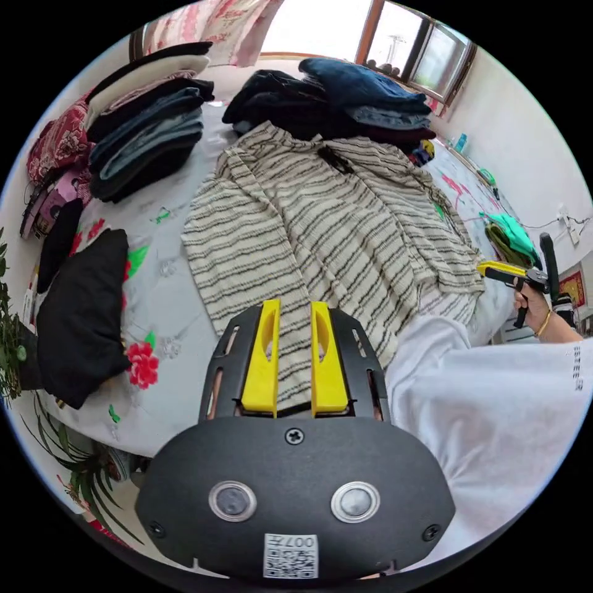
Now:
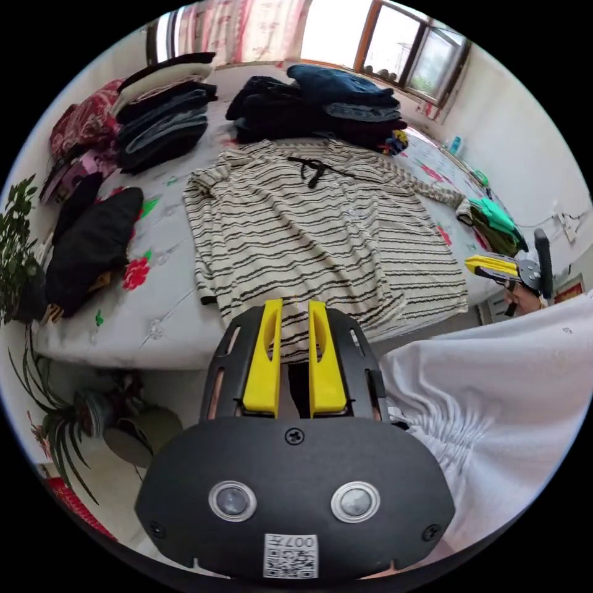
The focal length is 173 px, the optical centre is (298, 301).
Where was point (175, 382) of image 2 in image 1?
hidden
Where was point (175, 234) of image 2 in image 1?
[181, 311]
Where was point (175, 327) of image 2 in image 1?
hidden
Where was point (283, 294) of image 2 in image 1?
hidden
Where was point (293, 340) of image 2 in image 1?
hidden
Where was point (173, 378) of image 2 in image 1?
hidden
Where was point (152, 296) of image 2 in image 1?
[178, 400]
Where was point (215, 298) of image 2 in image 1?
hidden
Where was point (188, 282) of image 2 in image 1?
hidden
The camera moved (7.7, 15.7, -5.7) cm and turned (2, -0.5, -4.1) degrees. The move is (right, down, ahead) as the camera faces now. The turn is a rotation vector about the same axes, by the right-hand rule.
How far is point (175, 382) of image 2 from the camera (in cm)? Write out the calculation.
Same point in image 1: hidden, so can't triangulate
Estimated depth ≈ 93.5 cm
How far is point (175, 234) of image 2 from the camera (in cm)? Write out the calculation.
Same point in image 1: (181, 311)
Lens distortion: too large to triangulate
Estimated depth ≈ 30.6 cm
